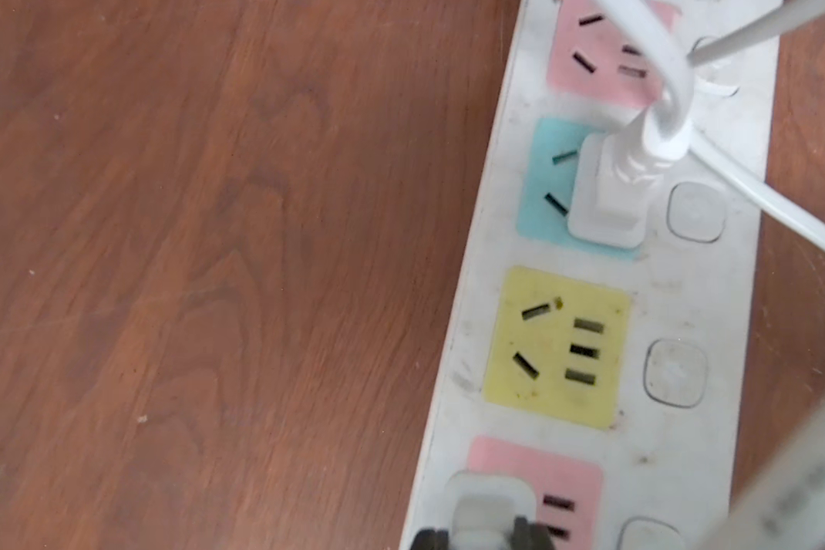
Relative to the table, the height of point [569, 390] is 3.0 cm.
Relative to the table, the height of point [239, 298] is 0.0 cm.
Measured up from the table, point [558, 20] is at 3.1 cm.
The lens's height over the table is 16.5 cm.
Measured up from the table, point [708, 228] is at 2.7 cm.
